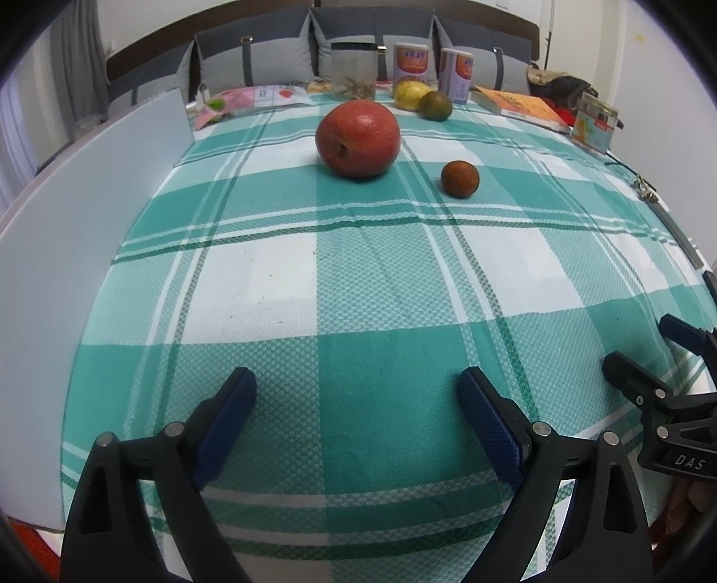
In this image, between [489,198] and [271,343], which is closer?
[271,343]

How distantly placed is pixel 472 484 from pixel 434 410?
0.037m

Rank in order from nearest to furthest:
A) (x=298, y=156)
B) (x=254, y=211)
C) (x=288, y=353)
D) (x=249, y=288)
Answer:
(x=288, y=353) → (x=249, y=288) → (x=254, y=211) → (x=298, y=156)

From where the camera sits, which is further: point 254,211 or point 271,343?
point 254,211

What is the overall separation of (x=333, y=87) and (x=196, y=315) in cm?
46.8

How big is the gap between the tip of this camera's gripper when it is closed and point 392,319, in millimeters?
30

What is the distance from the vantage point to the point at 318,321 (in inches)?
5.20

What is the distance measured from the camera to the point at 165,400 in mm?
105

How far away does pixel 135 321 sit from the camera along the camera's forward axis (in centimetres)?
13.2

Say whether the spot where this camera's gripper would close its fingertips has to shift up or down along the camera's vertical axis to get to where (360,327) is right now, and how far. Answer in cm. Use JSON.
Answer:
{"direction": "up", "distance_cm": 2.0}

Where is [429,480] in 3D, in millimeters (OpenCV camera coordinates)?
(28, 70, 86)

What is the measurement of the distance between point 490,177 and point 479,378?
0.683 ft

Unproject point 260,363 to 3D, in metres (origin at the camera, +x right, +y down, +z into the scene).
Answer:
(-0.044, 0.030, 0.119)

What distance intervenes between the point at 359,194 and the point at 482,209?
0.313 feet

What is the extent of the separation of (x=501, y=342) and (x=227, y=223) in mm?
194

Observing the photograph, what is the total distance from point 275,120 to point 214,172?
171 millimetres

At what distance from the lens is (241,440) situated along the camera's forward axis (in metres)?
0.097

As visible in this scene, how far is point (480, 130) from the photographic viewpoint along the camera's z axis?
31.7 centimetres

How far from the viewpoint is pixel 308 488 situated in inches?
3.37

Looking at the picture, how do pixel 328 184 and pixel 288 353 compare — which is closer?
pixel 288 353

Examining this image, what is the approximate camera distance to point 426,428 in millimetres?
99

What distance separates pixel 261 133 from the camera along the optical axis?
306mm

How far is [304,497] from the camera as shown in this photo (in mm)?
83

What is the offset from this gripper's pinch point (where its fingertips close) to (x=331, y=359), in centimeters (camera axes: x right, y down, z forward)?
(-1.0, -0.7, -1.1)

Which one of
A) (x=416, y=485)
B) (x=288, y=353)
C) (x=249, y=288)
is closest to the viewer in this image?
(x=416, y=485)

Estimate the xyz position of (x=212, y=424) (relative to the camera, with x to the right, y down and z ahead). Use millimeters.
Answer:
(-45, 40, 72)

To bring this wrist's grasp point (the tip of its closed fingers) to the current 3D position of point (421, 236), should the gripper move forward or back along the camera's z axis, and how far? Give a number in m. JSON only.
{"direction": "forward", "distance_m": 0.037}
